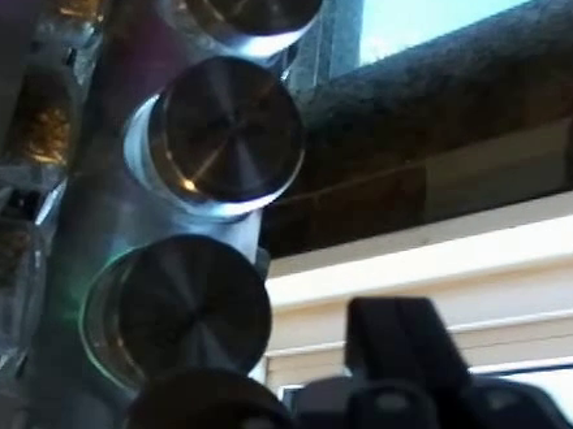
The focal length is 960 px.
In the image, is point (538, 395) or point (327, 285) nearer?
point (538, 395)

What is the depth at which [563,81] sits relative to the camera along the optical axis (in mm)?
566

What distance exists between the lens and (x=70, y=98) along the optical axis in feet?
1.03

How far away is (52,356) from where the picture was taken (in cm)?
28.8

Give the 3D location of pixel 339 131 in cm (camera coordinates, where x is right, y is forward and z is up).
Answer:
(3.5, 65.5, 5.5)

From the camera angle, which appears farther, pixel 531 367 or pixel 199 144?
pixel 531 367

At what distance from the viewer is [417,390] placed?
13.2cm

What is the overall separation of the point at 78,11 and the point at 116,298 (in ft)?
0.39

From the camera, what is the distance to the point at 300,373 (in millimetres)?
736

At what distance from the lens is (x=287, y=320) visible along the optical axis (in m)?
0.74

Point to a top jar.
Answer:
(209, 398)

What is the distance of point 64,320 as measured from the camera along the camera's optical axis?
0.29 metres

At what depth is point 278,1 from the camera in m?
0.30

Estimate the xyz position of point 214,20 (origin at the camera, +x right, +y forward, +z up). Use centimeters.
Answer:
(-2.3, 29.7, 6.0)

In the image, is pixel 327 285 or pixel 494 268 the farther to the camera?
pixel 327 285

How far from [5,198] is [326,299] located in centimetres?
41.6

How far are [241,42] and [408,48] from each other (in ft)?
0.91

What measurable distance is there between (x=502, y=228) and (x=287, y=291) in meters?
0.19
